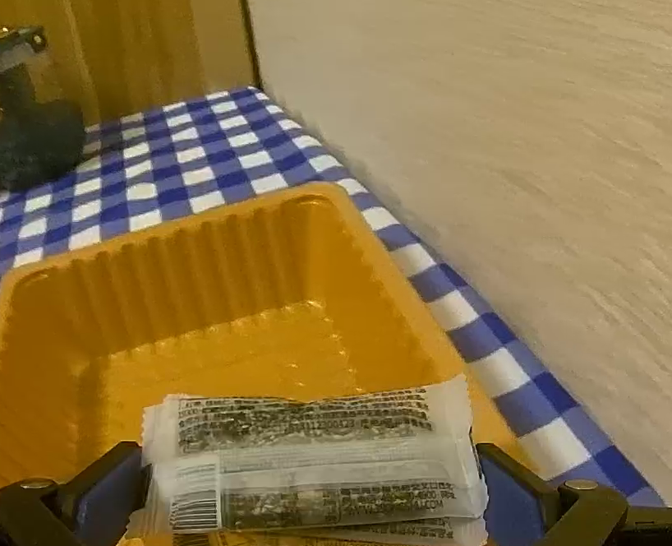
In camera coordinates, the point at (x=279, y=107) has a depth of 71.1 cm.
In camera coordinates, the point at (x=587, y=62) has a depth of 21.9 cm.
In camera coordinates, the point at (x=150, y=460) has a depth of 12.4 cm.
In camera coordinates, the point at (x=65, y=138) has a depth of 60.5 cm.
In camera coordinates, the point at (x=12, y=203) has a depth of 58.7 cm.
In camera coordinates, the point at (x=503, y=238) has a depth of 32.9 cm.
